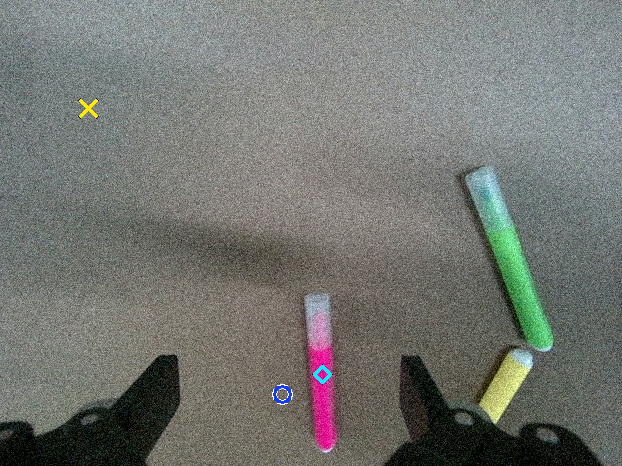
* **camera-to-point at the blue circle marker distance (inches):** 11
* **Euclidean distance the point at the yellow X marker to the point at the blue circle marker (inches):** 9
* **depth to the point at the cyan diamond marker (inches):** 10
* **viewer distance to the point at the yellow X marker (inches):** 8
